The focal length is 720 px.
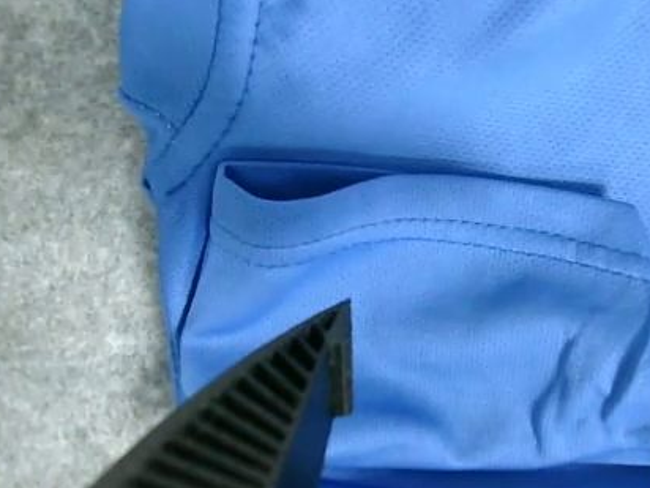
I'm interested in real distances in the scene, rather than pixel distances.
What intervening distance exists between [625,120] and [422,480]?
0.103m

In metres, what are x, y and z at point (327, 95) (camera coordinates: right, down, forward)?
(0.001, -0.033, 0.157)

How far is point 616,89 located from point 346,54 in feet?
0.197

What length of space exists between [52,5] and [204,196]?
5.4 centimetres

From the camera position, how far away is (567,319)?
167 millimetres

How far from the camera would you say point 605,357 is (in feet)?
0.556

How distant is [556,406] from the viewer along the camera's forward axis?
176mm

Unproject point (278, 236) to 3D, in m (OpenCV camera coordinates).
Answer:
(-0.011, -0.002, 0.164)

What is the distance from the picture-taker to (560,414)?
0.579ft

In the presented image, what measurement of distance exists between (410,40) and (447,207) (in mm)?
38

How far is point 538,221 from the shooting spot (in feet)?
0.529

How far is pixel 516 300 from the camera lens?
0.167m

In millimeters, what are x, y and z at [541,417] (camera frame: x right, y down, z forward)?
(54, 43, 177)

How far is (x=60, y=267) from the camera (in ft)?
0.604

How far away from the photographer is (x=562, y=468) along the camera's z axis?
0.185 meters

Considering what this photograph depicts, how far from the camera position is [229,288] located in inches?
6.70

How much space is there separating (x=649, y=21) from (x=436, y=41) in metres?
0.046
